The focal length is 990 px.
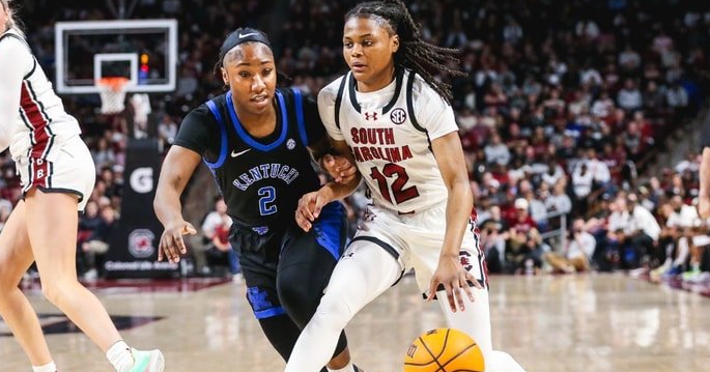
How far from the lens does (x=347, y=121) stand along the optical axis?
4.34 meters

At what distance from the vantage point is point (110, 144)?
19864 millimetres

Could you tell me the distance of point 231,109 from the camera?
4.35m

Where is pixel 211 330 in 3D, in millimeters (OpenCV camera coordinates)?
(-1238, 1247, 8533)

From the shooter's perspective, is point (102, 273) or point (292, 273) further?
point (102, 273)

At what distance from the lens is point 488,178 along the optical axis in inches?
706

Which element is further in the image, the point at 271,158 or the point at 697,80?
the point at 697,80

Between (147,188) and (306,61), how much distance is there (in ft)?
29.7

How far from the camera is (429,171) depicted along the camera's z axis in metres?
4.42

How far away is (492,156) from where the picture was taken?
1924 centimetres

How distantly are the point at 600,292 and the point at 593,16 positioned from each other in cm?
1267

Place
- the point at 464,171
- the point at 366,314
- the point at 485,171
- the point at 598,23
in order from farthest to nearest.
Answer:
1. the point at 598,23
2. the point at 485,171
3. the point at 366,314
4. the point at 464,171

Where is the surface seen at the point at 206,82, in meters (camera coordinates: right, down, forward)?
(-3.34, -2.34, 22.30)

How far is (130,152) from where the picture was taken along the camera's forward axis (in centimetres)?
1502

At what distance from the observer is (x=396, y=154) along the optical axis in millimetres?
4310

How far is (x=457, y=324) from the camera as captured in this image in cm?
417

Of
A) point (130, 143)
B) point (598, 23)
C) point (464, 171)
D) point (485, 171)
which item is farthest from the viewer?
point (598, 23)

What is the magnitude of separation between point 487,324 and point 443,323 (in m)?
4.48

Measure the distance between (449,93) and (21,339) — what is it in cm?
230

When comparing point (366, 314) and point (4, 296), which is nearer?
point (4, 296)

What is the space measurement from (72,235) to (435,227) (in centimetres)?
165

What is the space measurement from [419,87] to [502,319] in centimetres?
513

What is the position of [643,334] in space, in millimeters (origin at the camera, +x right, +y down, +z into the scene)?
(2295, 1181, 7858)
